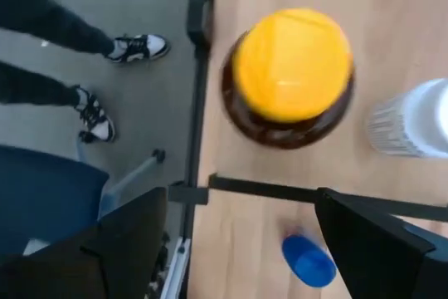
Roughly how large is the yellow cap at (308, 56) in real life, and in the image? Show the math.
Physical span ~ 4.5 cm
Endpoints: (242, 92), (344, 37)
Span in the image = sqrt((344 - 242)**2 + (92 - 37)**2) = 116 px
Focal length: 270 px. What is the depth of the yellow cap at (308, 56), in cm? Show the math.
Depth = focal length * physical span / span in the image = 270 * 4.5 / 116 = 10.5 cm
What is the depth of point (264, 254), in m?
0.395
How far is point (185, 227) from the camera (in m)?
0.414
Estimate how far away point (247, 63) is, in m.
0.108
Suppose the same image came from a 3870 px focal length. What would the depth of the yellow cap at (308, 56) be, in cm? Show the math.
Depth = focal length * physical span / span in the image = 3870 * 4.5 / 116 = 150.1 cm
